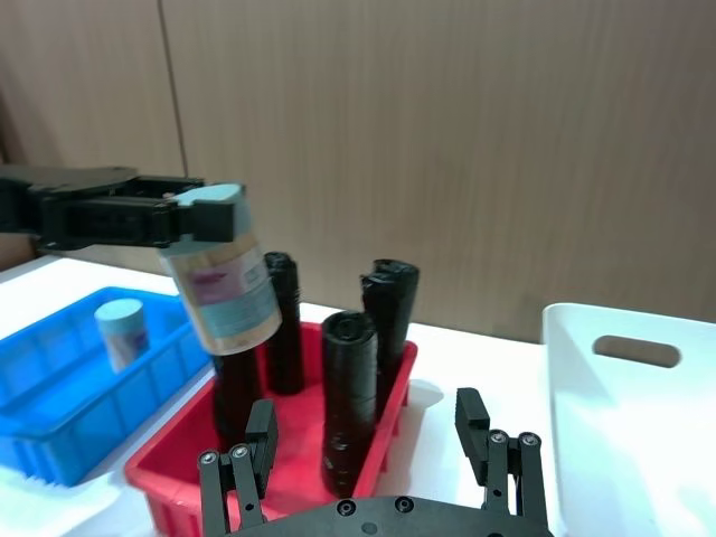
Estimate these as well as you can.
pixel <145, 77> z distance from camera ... 65.8cm
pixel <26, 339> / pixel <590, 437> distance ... 61.7cm
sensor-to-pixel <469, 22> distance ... 48.5cm
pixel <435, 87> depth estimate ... 52.3cm
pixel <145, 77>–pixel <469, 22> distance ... 47.5cm
